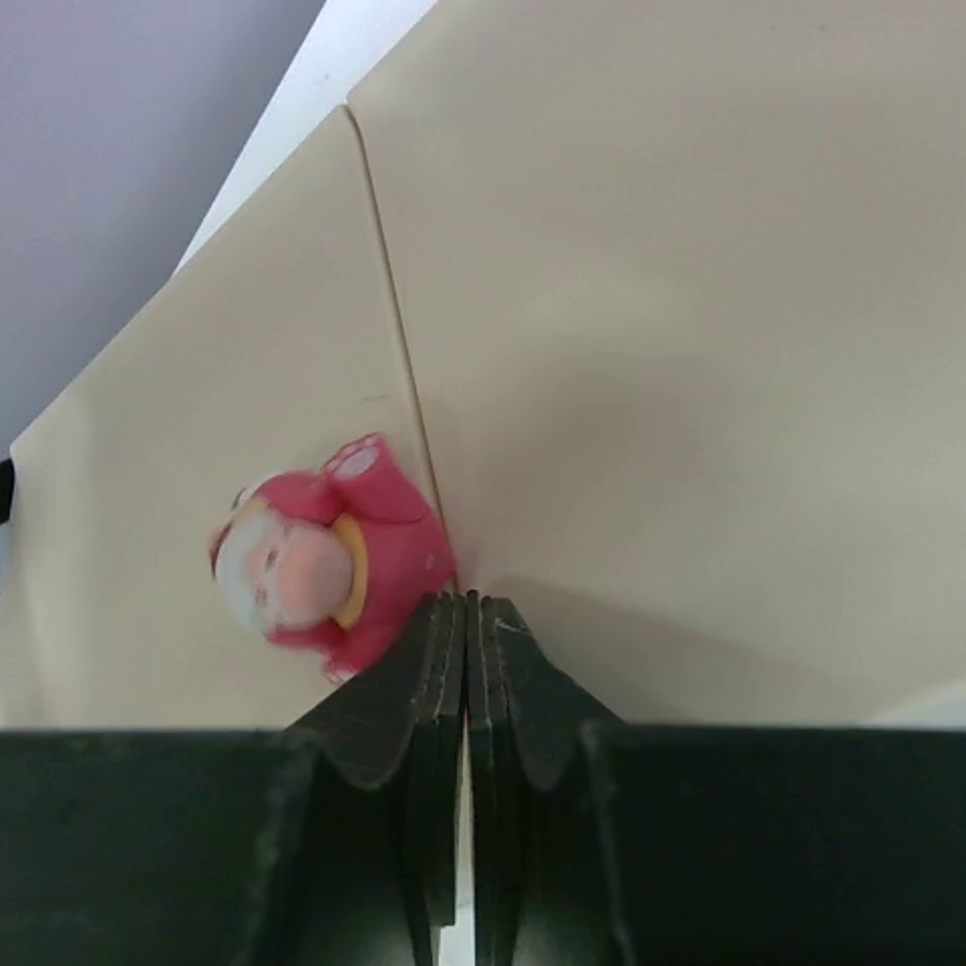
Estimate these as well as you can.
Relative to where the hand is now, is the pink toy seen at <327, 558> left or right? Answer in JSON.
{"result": "left"}

